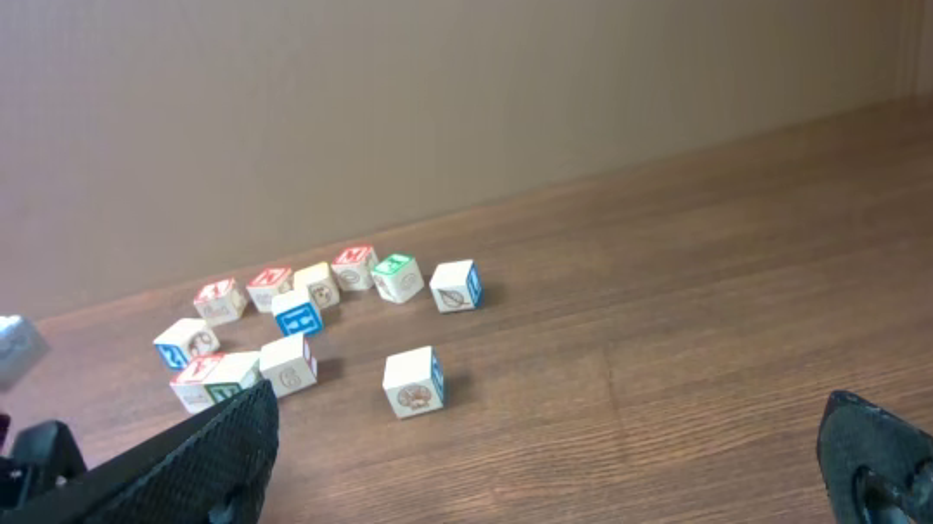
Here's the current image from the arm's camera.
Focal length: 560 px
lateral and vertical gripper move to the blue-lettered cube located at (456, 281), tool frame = left 75 mm, then down 164 mm
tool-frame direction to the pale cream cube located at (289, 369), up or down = down
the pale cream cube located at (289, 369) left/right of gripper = left
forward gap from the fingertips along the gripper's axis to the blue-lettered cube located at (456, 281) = 309 mm
